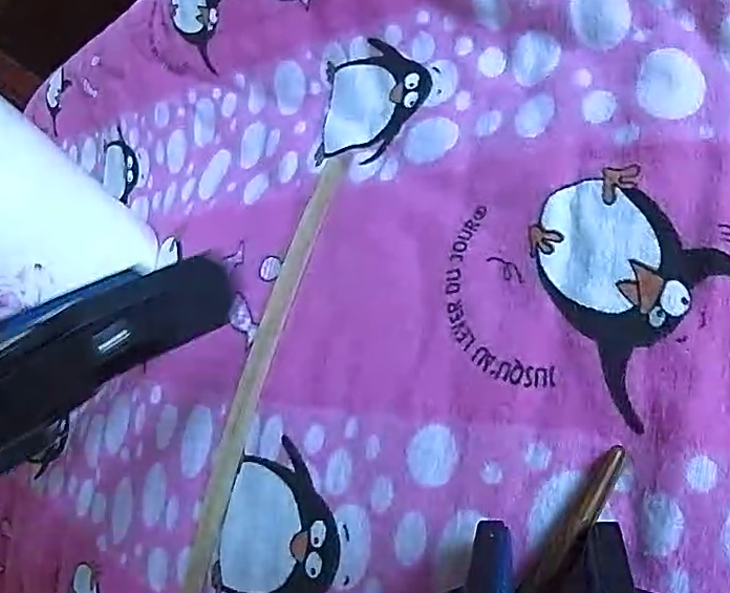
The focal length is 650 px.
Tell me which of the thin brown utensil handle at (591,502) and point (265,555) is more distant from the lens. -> point (265,555)
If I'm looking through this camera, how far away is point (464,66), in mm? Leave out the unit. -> 197
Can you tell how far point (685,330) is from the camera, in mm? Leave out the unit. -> 118
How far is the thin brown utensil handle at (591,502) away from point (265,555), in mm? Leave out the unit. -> 94
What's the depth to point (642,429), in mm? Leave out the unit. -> 115
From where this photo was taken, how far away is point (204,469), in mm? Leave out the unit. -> 199
